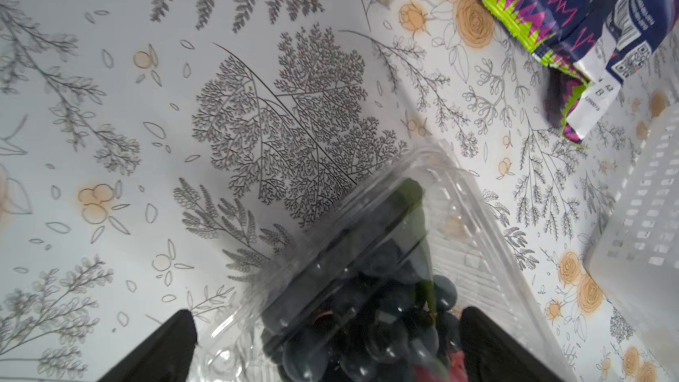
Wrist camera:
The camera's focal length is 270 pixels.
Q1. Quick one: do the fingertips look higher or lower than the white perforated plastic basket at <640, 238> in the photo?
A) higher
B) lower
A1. B) lower

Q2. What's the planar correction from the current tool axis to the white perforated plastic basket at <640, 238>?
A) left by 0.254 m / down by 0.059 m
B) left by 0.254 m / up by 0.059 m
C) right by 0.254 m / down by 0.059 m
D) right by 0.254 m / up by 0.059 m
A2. C) right by 0.254 m / down by 0.059 m

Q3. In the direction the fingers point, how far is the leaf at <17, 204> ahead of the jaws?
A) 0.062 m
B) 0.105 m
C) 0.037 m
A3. C) 0.037 m

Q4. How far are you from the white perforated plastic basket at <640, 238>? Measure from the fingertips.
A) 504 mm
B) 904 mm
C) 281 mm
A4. C) 281 mm

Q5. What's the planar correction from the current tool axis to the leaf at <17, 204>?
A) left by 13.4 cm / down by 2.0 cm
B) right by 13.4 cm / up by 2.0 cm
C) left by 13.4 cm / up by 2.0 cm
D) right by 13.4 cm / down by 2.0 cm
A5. C) left by 13.4 cm / up by 2.0 cm

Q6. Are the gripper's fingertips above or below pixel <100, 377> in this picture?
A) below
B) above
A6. B) above

